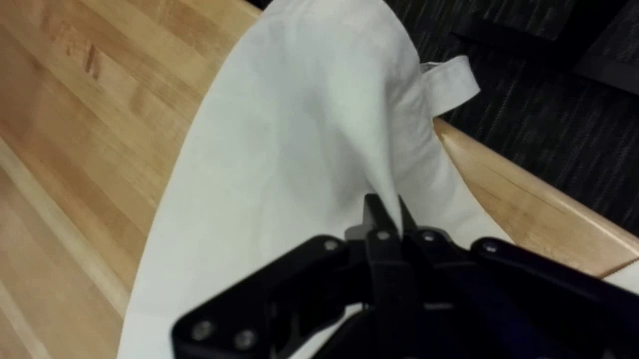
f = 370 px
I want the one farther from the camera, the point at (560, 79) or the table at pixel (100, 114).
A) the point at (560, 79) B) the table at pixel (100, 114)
A
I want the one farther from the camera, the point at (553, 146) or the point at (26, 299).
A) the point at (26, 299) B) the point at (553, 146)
B
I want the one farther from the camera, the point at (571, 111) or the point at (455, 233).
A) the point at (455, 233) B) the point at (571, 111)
B
